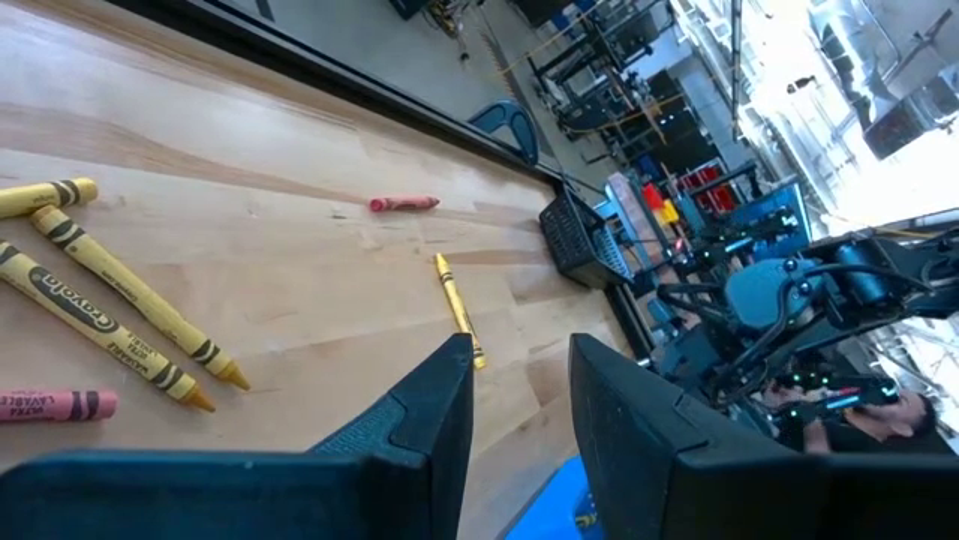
[INFO] the yellow crayon at <54, 224> offset from gripper (L/R): 15.7cm left
[INFO] the pink crayon at <65, 405> offset from gripper (L/R): 13.5cm left
[INFO] the red crayon at <391, 203> offset from gripper (L/R): 7.7cm left
[INFO] the pink crayon at <65, 405> height off gripper centerline, wrist view: 3.0cm down
[INFO] the yellow crayon at <54, 224> depth (from camera): 16.4cm
[INFO] the red crayon at <391, 203> depth: 35.4cm
[INFO] vertical error from the tool axis to the yellow crayon at <54, 224>, wrist view: 1.5cm up
